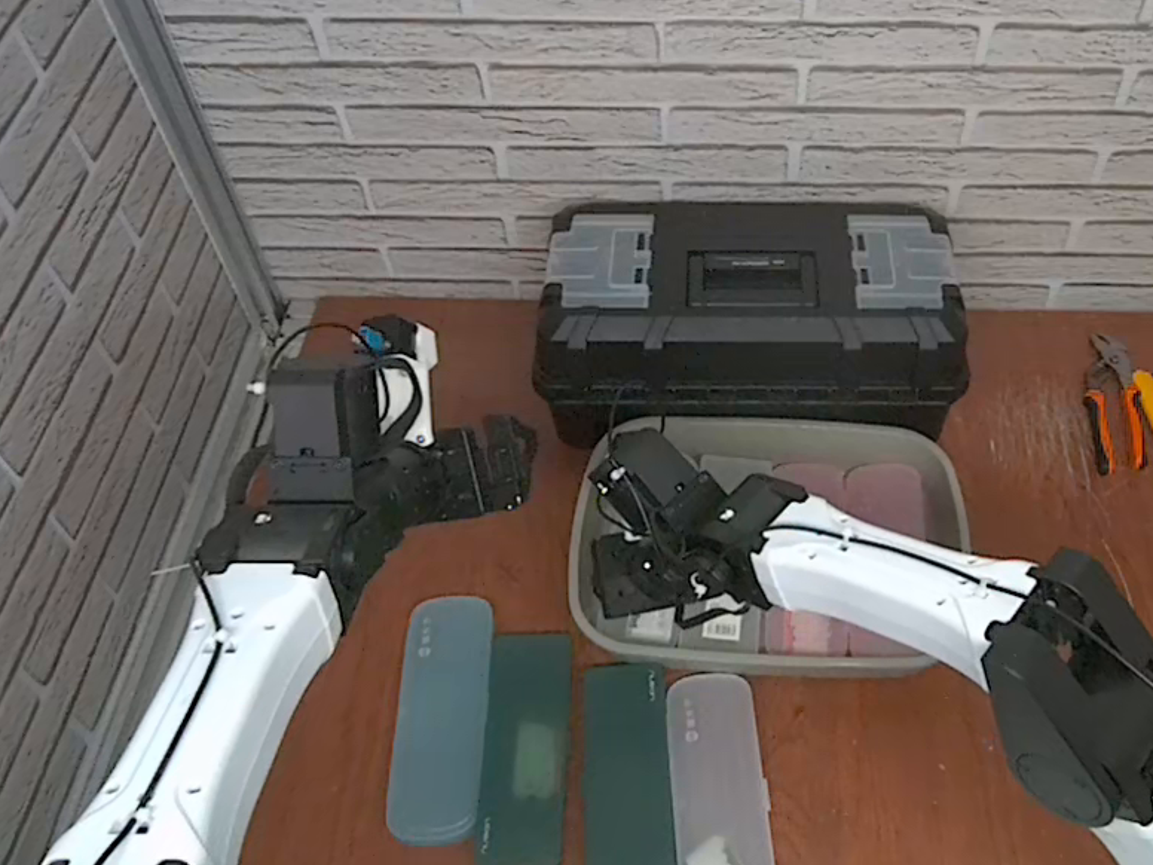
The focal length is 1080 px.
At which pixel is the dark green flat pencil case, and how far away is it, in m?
(630, 812), 0.865 m
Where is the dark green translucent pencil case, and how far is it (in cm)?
(522, 812), 86.3 cm
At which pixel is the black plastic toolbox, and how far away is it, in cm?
(667, 311), 98.7 cm
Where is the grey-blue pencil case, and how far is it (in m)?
(440, 727), 0.906 m
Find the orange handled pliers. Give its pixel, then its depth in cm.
(1116, 364), 118.5 cm
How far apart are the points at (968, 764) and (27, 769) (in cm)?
76.4
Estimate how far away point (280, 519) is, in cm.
59.2
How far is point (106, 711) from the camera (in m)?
0.970
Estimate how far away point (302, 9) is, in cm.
98.8
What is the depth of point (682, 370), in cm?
100.7
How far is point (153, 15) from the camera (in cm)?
97.9
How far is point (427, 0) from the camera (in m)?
0.979
